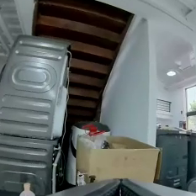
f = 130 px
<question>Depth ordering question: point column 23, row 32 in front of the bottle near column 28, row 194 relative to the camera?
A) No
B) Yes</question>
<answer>A) No</answer>
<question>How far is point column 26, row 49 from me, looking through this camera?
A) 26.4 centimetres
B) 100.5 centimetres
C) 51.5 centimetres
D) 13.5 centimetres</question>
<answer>B) 100.5 centimetres</answer>
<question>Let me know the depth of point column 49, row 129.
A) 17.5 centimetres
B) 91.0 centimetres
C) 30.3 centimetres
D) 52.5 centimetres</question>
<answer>B) 91.0 centimetres</answer>
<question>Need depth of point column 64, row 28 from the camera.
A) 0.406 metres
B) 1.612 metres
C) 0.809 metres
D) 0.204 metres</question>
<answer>B) 1.612 metres</answer>
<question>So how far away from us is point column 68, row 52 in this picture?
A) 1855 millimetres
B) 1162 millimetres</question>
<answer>B) 1162 millimetres</answer>
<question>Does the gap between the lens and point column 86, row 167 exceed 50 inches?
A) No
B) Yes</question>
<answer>A) No</answer>
